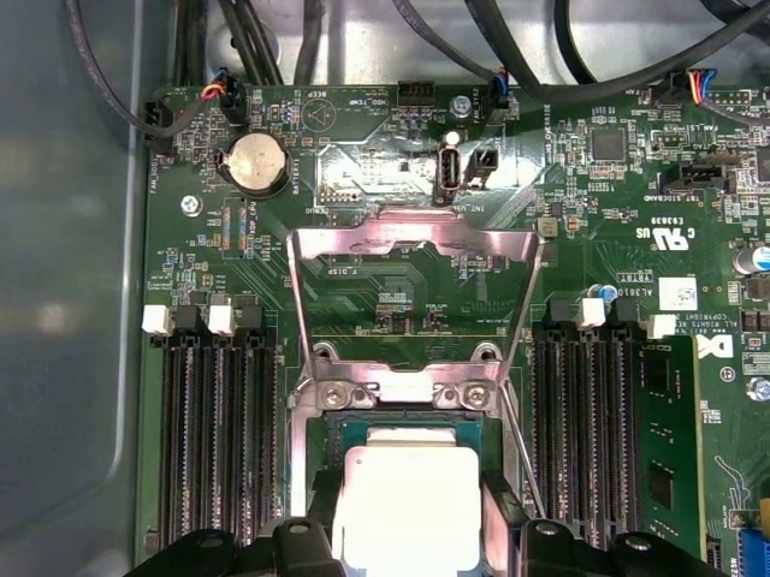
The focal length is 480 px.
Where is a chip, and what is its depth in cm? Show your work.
Pixel: (608, 141)
Opposite edges: (591, 144), (625, 144)
Span in pixels = 625 - 591 = 34 px
Real span ≈ 1.2 cm
Depth = focal length * real span / span in pixels = 480 * 1.2 / 34 = 16.9 cm
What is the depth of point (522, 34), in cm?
18.5
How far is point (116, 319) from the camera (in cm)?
15.3
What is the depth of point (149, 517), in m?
0.157
